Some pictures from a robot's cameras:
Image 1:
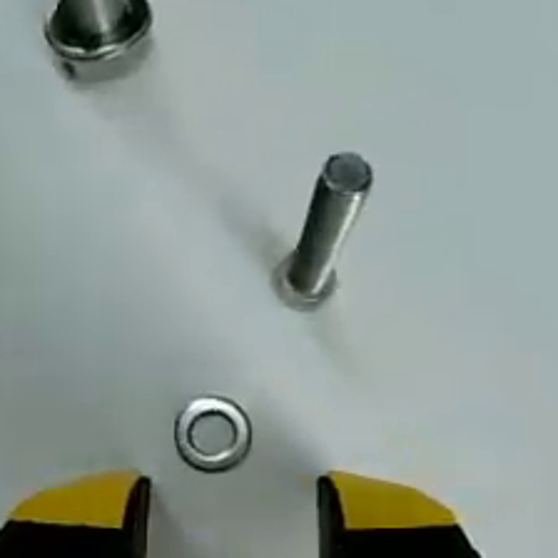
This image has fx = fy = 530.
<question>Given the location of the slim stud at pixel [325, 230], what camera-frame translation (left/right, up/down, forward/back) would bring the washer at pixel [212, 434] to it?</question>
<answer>right 2.2 centimeters, up 5.1 centimeters and back 2.5 centimeters</answer>
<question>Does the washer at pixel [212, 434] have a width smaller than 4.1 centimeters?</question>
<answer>yep</answer>
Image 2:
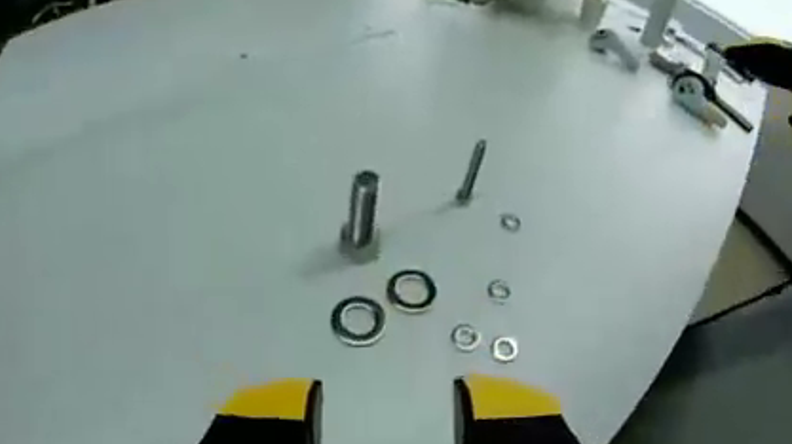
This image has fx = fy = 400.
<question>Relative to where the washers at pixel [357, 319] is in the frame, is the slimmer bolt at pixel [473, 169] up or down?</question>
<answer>up</answer>
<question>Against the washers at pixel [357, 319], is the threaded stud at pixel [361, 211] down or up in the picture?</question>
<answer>up</answer>
